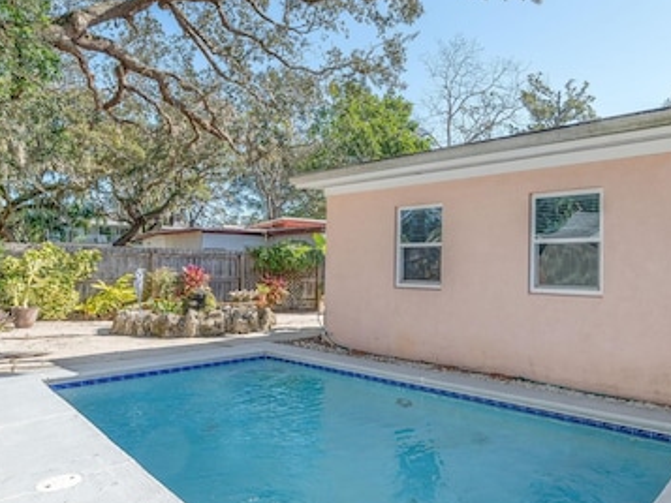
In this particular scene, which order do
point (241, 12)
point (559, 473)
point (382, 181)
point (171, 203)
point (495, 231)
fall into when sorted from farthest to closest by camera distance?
point (171, 203) > point (241, 12) > point (382, 181) > point (495, 231) > point (559, 473)

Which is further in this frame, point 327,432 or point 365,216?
point 365,216

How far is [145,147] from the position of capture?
2207 centimetres

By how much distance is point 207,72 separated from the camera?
14.4 m

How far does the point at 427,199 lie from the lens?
897 centimetres

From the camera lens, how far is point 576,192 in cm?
707

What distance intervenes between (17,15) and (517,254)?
7.59 metres

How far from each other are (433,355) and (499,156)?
331cm

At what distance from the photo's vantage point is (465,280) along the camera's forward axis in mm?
8312

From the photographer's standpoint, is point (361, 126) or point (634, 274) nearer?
point (634, 274)

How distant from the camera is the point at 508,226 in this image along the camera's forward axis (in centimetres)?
780

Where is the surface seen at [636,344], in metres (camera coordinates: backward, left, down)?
(-6.33, -3.71, 1.15)

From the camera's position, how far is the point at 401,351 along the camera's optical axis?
30.5 feet

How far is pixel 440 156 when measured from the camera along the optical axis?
8081 millimetres

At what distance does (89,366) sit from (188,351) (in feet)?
5.56

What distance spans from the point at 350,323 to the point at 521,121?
1925cm

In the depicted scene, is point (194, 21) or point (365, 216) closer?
point (365, 216)

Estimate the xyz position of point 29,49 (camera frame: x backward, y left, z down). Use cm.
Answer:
(-850, 422, -278)

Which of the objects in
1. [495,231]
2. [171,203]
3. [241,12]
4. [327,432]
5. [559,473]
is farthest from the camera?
[171,203]

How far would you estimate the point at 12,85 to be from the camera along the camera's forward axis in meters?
8.91

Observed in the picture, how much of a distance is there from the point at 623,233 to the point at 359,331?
502cm

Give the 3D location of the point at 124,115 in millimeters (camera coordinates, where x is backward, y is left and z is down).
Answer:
(-16844, 5895, -3800)

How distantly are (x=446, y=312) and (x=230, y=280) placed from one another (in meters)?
10.3
